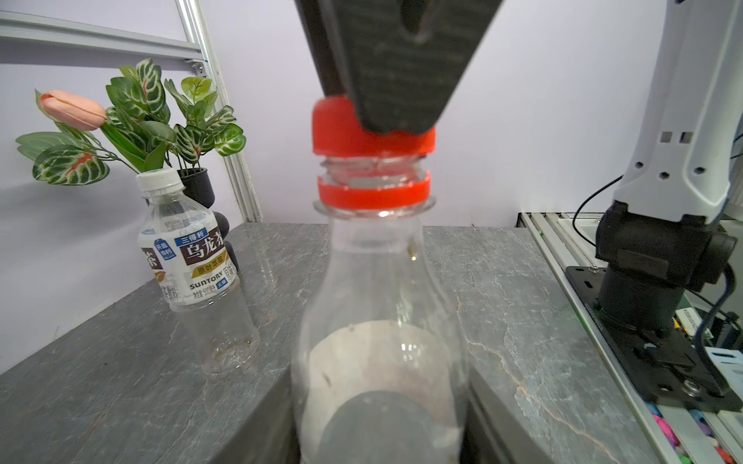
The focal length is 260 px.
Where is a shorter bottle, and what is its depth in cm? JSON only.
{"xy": [182, 242], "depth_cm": 22.8}
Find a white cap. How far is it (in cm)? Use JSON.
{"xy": [158, 182], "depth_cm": 22.1}
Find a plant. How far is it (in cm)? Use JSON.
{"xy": [68, 155], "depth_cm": 33.6}
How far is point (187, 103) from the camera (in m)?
0.383
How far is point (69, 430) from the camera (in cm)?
25.8
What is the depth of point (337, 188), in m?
0.062
